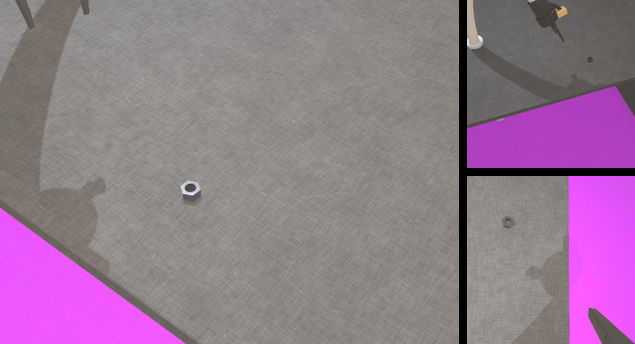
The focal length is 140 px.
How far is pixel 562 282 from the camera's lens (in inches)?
13.80

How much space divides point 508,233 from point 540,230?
0.087m

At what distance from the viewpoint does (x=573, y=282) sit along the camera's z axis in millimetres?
1286

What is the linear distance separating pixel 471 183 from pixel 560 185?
9.93 inches

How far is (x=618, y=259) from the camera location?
5.068 feet

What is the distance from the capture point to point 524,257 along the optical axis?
0.332 metres

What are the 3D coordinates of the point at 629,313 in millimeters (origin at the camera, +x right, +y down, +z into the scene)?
(800, 541, 1422)

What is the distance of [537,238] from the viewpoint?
0.355 meters

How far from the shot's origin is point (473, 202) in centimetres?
32.0

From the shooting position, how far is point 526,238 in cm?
34.5

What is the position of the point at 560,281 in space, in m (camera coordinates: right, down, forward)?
(0.024, 0.055, 0.349)

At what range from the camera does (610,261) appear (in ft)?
4.926

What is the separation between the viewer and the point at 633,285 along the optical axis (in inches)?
60.28

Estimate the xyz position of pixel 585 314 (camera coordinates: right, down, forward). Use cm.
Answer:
(31.4, 49.9, 124.9)
